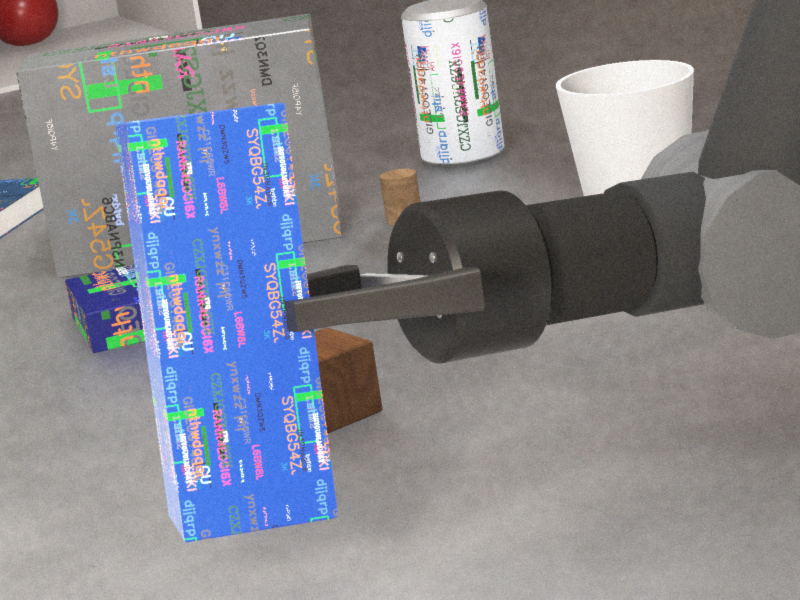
What's the real length of the box seen at column 226, row 321, longest dimension? Report lengths in feet. 0.6 feet
What distance is the box seen at column 226, row 321 from the camera at? Report lengths in feet. 3.0 feet
Estimate the distance between the camera and the cup. Report lengths in feet. 4.5 feet
